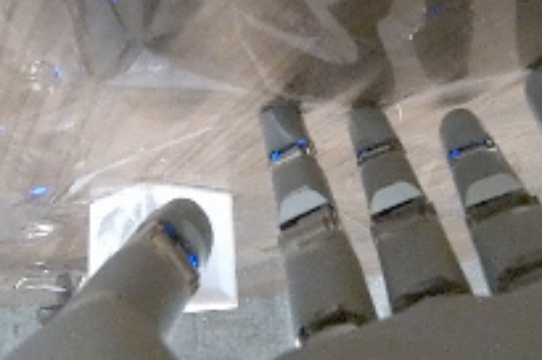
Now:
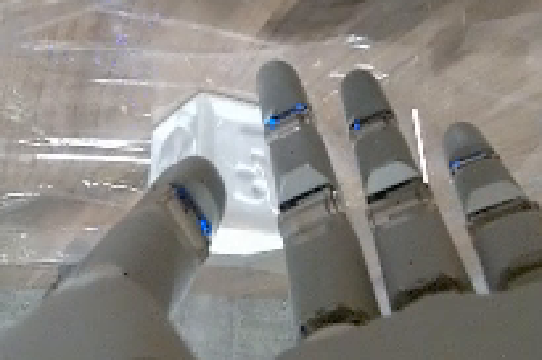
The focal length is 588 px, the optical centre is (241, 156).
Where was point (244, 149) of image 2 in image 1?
hidden
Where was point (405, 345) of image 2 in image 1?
on the gripper
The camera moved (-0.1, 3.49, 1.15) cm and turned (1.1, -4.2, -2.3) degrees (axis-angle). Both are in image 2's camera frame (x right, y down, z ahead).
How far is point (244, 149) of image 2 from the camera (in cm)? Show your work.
Same point in image 1: hidden, so can't triangulate
Depth by eye: about 24.3 cm
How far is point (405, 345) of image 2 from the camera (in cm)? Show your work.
Same point in image 1: it moves with the camera, so can't triangulate
Depth by eye: about 6.6 cm
